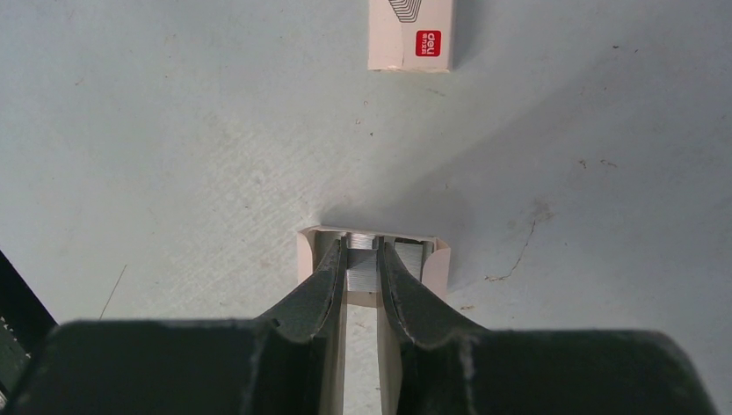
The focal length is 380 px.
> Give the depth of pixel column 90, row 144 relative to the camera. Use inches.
I'd estimate 7.6 in.
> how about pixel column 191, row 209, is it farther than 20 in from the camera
nope
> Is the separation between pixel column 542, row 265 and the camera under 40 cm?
yep
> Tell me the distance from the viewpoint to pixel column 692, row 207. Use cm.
Estimated at 13.9 cm.
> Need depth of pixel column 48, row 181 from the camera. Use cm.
Pixel column 48, row 181 sits about 20.6 cm away.
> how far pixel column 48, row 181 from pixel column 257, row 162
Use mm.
It's about 128 mm.
